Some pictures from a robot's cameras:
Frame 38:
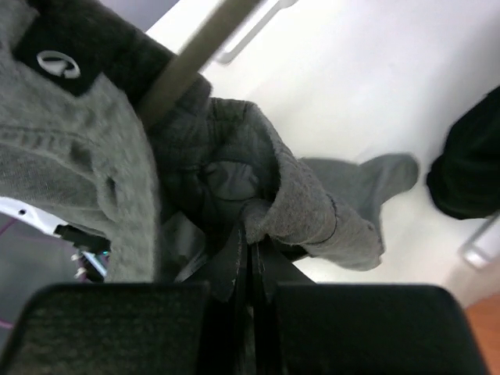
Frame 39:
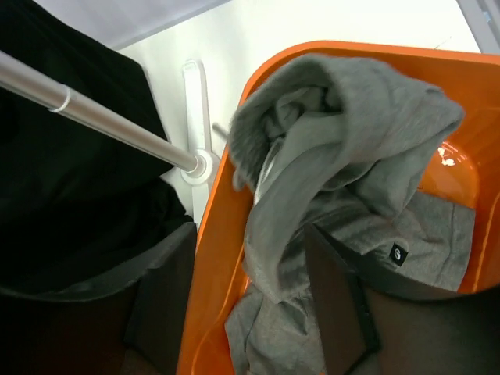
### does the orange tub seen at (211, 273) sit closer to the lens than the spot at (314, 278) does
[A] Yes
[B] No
[B]

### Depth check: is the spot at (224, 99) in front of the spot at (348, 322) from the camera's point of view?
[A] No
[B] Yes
[A]

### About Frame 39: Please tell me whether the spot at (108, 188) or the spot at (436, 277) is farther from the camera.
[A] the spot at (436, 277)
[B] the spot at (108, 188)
[B]

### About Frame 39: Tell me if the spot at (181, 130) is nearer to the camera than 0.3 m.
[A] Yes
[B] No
[B]

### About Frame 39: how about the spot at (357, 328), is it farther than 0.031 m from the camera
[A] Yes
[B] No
[A]

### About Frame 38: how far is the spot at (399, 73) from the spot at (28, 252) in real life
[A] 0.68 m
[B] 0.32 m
[A]

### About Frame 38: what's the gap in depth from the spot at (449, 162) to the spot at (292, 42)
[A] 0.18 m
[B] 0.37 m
[A]

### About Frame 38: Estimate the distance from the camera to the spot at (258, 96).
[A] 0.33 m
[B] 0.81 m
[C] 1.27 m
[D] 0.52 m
[D]

